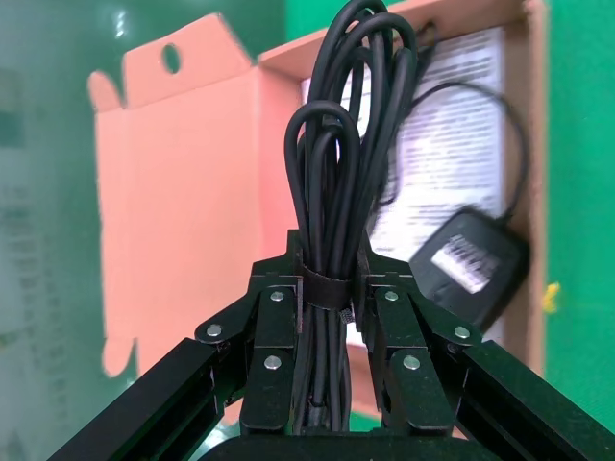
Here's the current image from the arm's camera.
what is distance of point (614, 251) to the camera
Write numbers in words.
Twenty centimetres.
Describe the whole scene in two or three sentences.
A black gripper holds a bundled black cable above an open cardboard box. Inside the box are a sheet of printed paper and a black device with a white label and a cord. The box rests on a green surface.
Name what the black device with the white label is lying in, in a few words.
An open cardboard box
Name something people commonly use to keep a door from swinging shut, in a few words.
A doorstop
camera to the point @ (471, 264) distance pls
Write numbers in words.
Twenty-three centimetres.
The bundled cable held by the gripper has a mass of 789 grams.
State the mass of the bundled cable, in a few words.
789 grams
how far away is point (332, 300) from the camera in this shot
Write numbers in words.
Fourteen centimetres.
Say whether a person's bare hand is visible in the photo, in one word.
No
